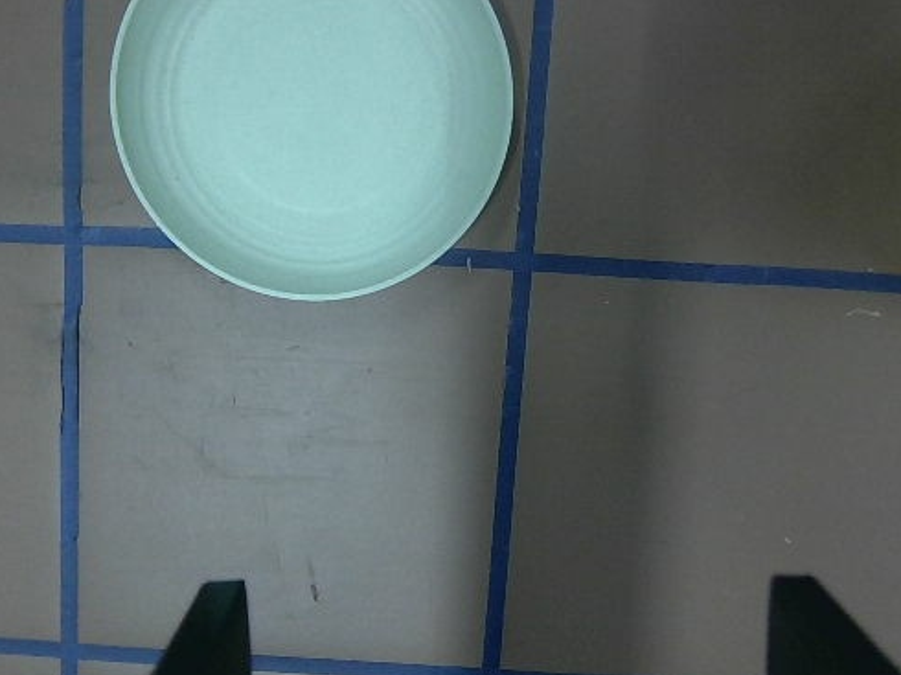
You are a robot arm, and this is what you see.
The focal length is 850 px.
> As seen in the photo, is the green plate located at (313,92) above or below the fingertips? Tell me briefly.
In the photo, the green plate located at (313,92) is above the fingertips.
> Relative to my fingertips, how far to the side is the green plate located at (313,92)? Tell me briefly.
Maybe 7.7 cm to the left.
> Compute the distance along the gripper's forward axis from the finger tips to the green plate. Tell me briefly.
It's 29.8 cm.
